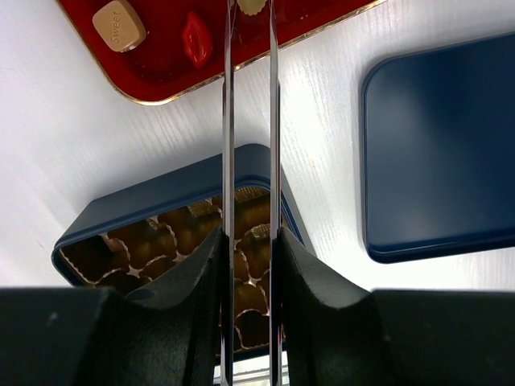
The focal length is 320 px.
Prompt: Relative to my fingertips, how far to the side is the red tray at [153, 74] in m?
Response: left by 0.069 meters

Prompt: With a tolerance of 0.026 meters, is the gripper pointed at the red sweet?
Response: nope

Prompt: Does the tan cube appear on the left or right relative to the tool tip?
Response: left

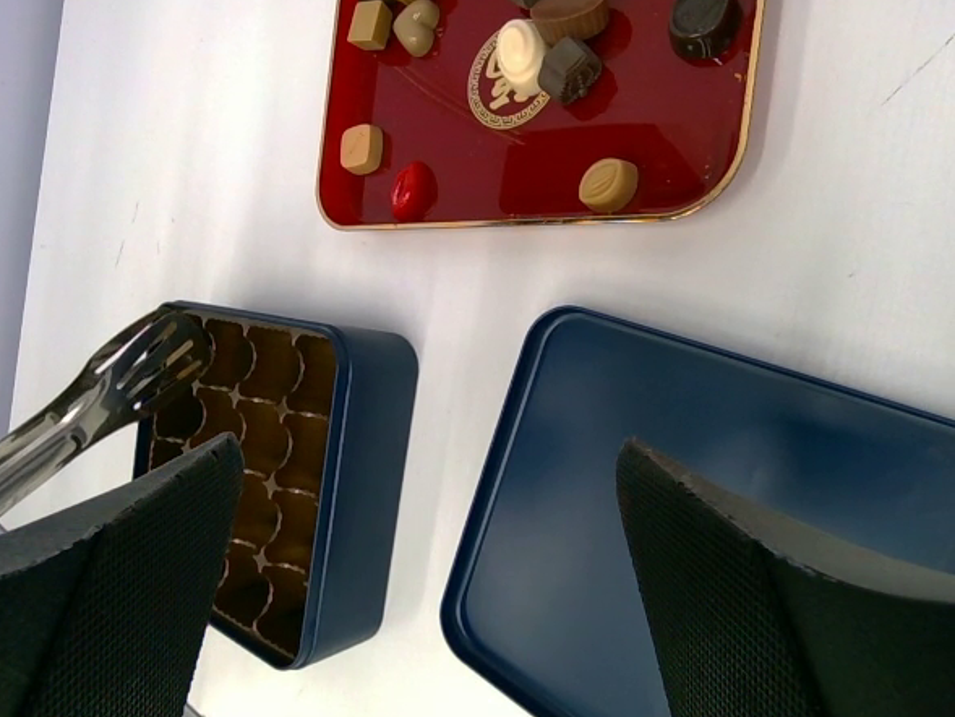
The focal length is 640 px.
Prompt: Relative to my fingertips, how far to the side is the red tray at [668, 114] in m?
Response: right by 0.102 meters

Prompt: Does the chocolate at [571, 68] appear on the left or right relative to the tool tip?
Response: right

